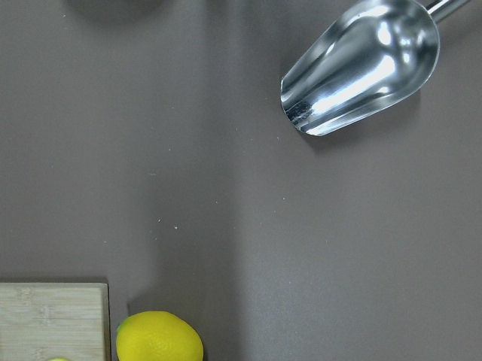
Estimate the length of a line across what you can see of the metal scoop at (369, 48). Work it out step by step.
Actual size ≈ 9.7 cm
Opposite edges: (342, 15), (409, 95)
Apparent size = √((409 - 342)² + (95 - 15)²) = 104 px
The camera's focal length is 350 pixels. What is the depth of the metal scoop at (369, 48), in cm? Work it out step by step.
Distance from the camera = focal length × actual size / apparent size = 350 × 9.7 / 104 = 32.6 cm
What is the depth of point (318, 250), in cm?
35.8
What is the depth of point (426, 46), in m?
0.309
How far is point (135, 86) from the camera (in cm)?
37.5
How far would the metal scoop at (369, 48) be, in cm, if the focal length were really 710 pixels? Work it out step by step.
Distance from the camera = focal length × actual size / apparent size = 710 × 9.7 / 104 = 66.2 cm
